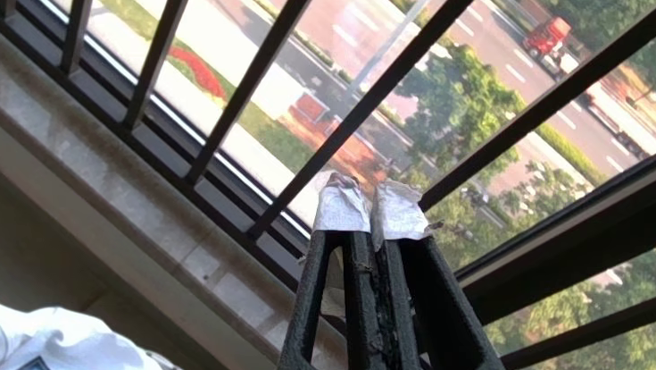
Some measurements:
**What's farther from the viewpoint: point column 344, row 152 or point column 550, row 48?**
Point column 344, row 152

**Compared with point column 507, row 41, is point column 63, row 95 farther from the camera? (yes/no)**
Yes

**What is the distance between the camera and point column 214, row 248?**
Around 77.1 centimeters

**camera to point column 130, row 309 longer than camera to point column 93, row 163? (yes/no)**
Yes

**Estimate how far point column 93, row 163 lies from point column 550, row 48 in the physical scene.**
Around 56.4 centimeters

**Kindly provide the distance between point column 507, row 41 and point column 130, row 309.**
Around 67.9 centimeters

